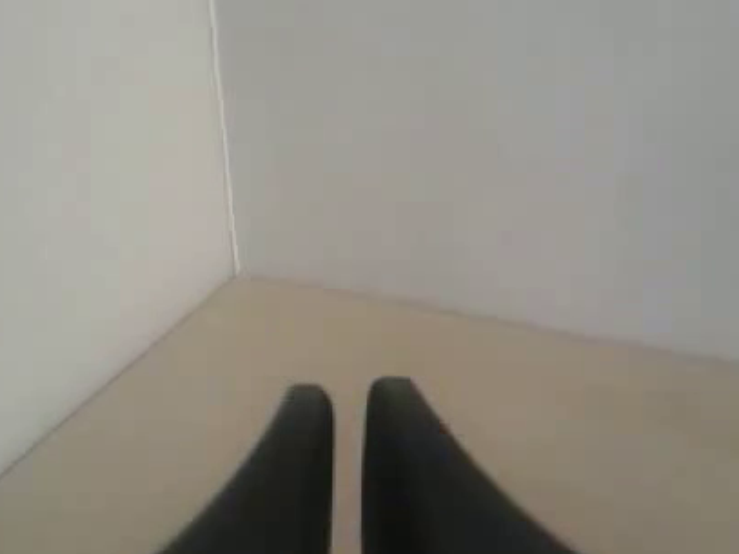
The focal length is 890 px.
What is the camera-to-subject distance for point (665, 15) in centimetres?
56.6

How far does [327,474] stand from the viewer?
3.56 inches

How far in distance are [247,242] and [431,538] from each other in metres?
0.722

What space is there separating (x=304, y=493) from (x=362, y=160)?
0.628 m

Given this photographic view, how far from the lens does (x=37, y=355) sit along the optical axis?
56.9cm

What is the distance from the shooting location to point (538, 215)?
0.667m

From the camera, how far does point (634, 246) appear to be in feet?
2.126

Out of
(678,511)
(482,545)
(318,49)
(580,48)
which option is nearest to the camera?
(482,545)

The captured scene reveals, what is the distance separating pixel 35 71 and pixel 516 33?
0.313 m

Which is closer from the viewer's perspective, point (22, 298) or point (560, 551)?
point (560, 551)

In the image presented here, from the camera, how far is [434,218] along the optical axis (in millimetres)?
704

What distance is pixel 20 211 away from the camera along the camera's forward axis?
0.530 m

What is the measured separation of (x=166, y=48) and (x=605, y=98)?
312 millimetres

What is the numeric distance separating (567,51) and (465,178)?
0.406 feet

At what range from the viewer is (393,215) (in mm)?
716

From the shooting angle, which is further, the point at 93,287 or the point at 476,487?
the point at 93,287

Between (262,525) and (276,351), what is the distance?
61.4cm

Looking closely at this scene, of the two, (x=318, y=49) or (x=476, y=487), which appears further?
(x=318, y=49)

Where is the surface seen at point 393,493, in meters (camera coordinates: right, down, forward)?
(0.002, 0.022, 0.091)

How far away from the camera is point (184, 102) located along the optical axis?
2.227 feet

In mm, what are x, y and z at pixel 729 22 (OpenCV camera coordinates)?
(221, -156, 554)

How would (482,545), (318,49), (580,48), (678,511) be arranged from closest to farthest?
(482,545)
(678,511)
(580,48)
(318,49)

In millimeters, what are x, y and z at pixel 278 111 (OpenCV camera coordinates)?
(-73, -133, 713)
